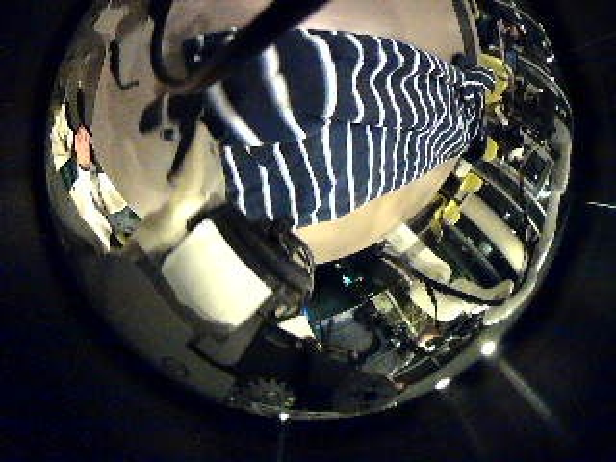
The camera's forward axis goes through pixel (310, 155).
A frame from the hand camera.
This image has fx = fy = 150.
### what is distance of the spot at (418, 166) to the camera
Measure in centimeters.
It's 22.3 cm away.

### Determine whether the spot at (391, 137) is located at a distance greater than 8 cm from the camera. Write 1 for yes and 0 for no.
1

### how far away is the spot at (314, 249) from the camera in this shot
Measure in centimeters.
That's 25.8 cm.

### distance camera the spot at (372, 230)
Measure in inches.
I'd estimate 12.2 in.

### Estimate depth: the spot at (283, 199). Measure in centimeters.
Approximately 15.0 cm.

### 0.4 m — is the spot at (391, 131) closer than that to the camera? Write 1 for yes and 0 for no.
1

